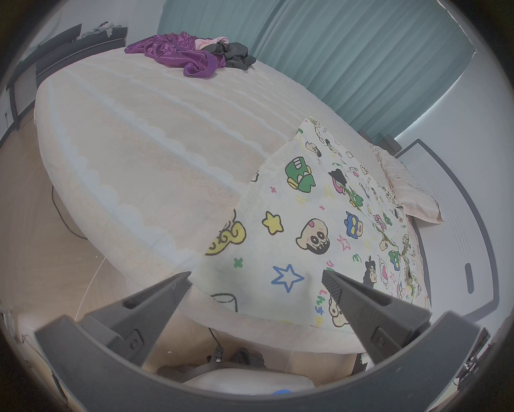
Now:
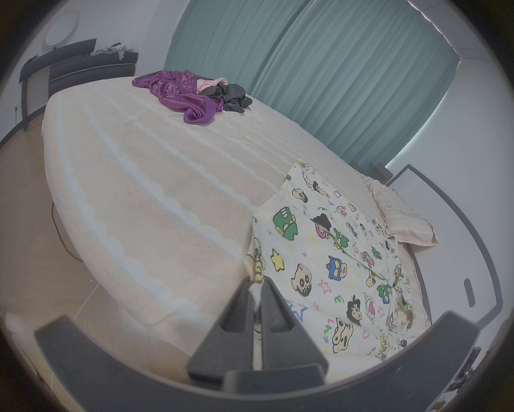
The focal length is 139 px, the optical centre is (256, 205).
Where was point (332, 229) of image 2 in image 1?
[348, 186]
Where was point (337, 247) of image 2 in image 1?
[352, 204]
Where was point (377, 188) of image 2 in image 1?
[386, 158]
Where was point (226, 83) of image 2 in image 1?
[226, 41]
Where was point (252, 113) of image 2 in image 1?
[256, 72]
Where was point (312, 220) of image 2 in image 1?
[328, 173]
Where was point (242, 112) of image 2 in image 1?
[245, 69]
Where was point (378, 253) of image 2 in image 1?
[388, 219]
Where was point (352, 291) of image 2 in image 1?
[368, 251]
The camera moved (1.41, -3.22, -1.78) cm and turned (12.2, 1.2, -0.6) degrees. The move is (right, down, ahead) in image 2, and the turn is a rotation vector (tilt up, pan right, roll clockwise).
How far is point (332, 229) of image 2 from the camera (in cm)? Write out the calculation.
Match in image 1: (348, 186)
Lens distortion: too large to triangulate
Depth ≈ 24.6 cm
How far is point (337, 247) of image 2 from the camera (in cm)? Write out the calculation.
Match in image 1: (352, 204)
Lens distortion: too large to triangulate
Depth ≈ 21.5 cm
